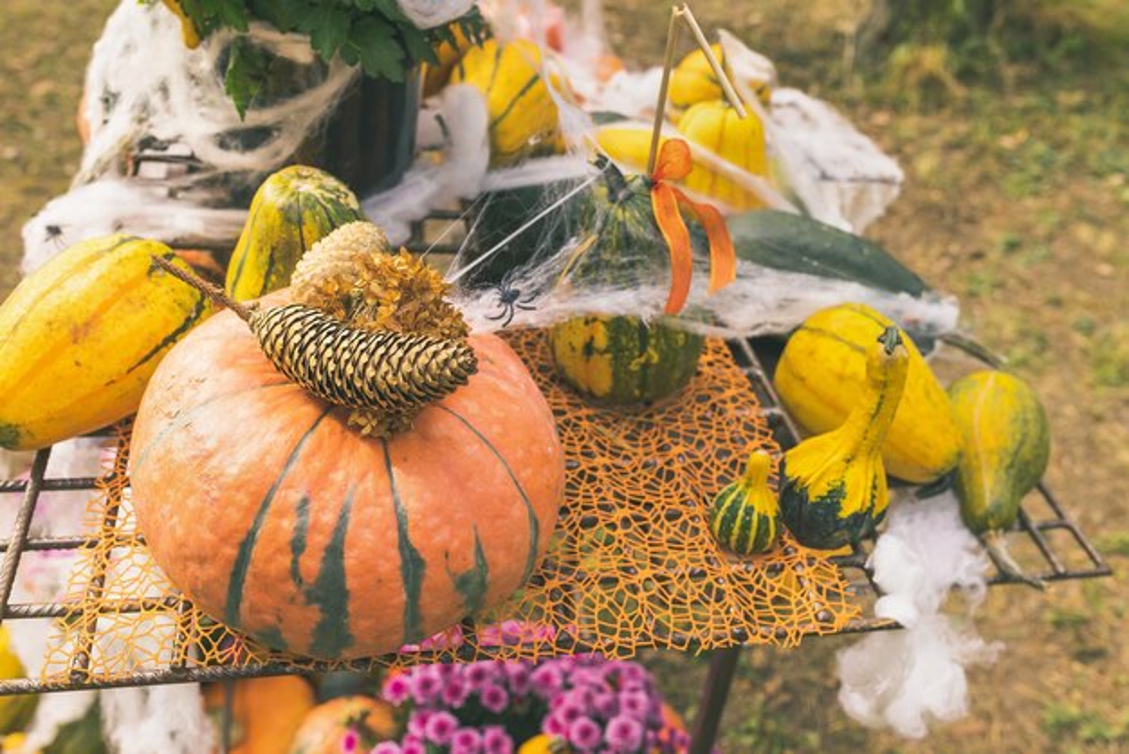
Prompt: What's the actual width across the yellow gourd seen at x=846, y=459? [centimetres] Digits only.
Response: 6.1

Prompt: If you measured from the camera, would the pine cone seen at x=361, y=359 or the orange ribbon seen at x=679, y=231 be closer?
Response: pine cone

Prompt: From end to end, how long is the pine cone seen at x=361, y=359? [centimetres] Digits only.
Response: 12.7

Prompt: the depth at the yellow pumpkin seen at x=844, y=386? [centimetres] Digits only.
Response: 122.0

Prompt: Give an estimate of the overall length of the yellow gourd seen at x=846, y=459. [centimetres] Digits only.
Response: 15.7

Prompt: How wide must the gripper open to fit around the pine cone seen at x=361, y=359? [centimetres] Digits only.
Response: 4.3

